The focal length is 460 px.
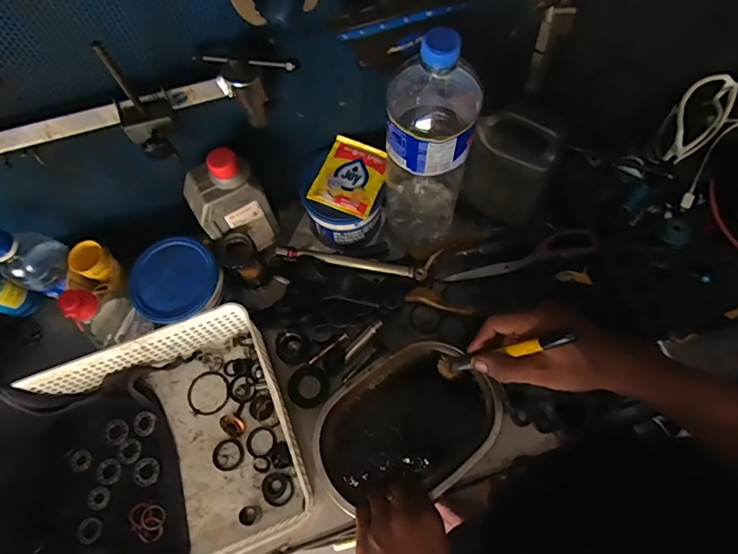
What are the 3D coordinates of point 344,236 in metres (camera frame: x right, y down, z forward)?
(-0.032, -0.053, 0.593)

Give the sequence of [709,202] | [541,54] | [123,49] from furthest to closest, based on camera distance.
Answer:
[709,202] → [541,54] → [123,49]

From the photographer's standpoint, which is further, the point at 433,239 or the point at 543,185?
the point at 433,239

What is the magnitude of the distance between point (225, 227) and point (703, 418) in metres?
0.505

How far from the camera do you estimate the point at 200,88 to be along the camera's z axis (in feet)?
1.386

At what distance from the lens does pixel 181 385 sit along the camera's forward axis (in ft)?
1.887

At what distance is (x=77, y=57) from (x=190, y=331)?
29.6 centimetres

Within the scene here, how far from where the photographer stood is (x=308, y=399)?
562 millimetres

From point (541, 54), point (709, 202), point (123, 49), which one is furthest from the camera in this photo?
point (709, 202)

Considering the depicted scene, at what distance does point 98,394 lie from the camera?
1.842 feet

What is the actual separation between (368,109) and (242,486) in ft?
1.521

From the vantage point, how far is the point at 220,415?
55.7cm

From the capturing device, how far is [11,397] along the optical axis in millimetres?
505

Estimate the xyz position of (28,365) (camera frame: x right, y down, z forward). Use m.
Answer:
(-0.437, 0.114, 0.592)

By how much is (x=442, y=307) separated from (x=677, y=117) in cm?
36.3

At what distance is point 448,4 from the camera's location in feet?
1.313

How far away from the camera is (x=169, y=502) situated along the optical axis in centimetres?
51.9

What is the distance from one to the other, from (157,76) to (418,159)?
0.248 m

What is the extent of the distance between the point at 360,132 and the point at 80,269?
0.370 m

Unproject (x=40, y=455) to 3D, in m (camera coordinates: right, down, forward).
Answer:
(-0.384, 0.209, 0.538)

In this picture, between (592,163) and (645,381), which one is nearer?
(645,381)

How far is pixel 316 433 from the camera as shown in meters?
0.521
